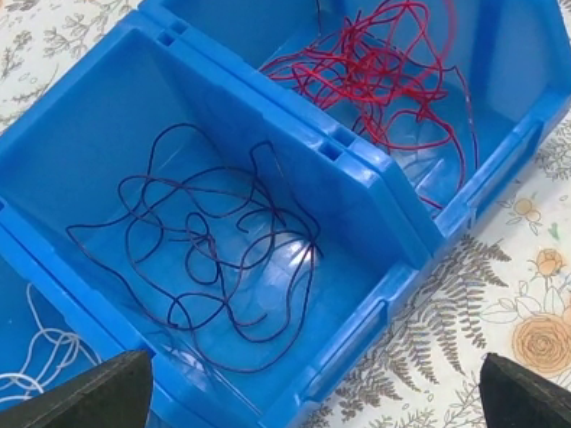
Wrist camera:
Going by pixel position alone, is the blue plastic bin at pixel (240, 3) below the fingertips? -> No
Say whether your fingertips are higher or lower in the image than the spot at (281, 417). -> Higher
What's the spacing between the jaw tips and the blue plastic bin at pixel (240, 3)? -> Approx. 34.7 cm
